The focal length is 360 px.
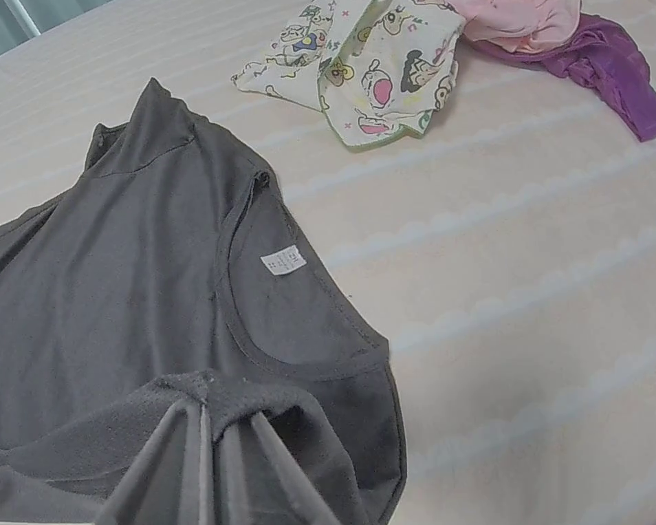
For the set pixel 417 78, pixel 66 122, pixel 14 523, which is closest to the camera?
pixel 14 523

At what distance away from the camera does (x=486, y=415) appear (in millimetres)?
225

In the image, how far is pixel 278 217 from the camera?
0.310 meters

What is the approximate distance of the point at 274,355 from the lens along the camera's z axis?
24.6cm

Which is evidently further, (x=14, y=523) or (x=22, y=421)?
(x=22, y=421)

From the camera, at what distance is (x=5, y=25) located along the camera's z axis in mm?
928

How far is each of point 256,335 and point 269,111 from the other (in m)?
0.268

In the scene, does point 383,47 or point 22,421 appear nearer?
point 22,421

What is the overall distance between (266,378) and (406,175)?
21.0 cm

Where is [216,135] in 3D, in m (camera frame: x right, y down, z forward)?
(-0.112, -0.133, 0.349)

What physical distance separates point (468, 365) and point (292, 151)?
24.6cm

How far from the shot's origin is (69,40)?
71.4 cm

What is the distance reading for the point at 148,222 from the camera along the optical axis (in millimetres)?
307

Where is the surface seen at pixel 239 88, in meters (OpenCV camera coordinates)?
(-0.103, -0.222, 0.416)

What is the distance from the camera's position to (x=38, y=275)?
0.287m

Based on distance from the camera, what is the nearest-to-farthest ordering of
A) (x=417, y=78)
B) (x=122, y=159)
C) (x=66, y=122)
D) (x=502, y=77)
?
(x=417, y=78) < (x=122, y=159) < (x=502, y=77) < (x=66, y=122)

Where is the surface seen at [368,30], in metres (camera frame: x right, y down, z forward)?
(0.058, -0.244, 0.351)

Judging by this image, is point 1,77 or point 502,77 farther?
point 1,77

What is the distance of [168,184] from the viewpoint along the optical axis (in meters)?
0.334

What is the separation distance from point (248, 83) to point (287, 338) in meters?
0.323

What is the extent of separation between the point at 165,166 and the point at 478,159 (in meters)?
0.315

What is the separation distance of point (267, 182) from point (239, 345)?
0.150 m

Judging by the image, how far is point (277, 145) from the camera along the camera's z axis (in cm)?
36.1
